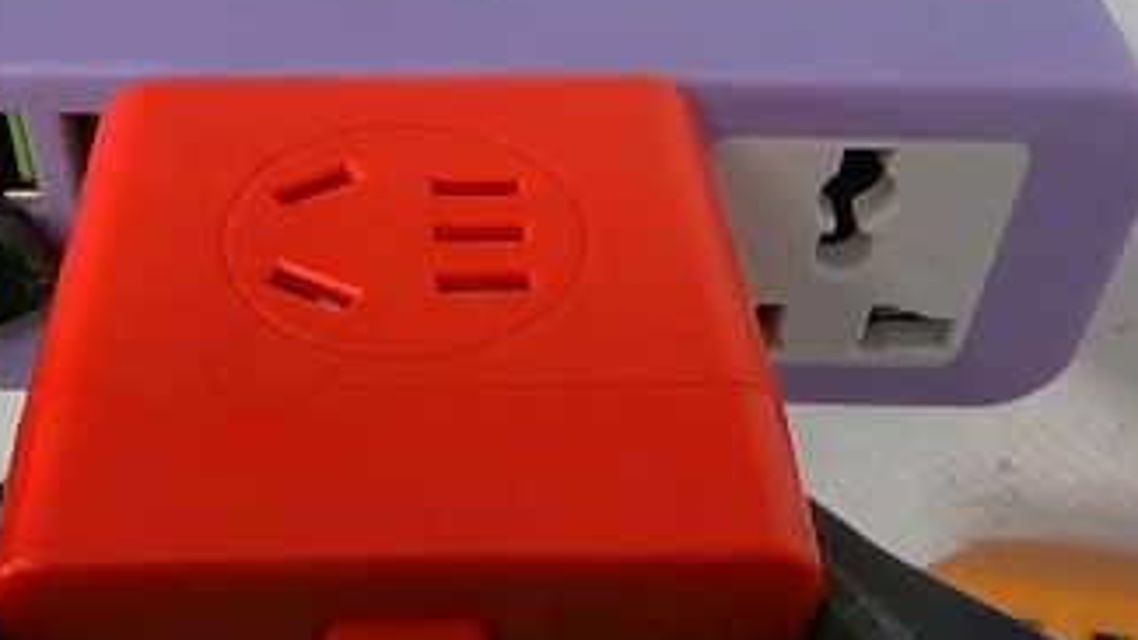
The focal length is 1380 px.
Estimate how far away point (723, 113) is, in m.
0.14
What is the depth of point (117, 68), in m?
0.14
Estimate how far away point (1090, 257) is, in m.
0.14
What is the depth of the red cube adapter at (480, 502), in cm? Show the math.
True size ≈ 5.6 cm
Edges: (6, 511), (801, 496)
Apparent size = √((801 - 6)² + (511 - 496)²) = 795 px
Depth = focal length · true size / apparent size = 1380 · 5.6 / 795 = 9.7 cm
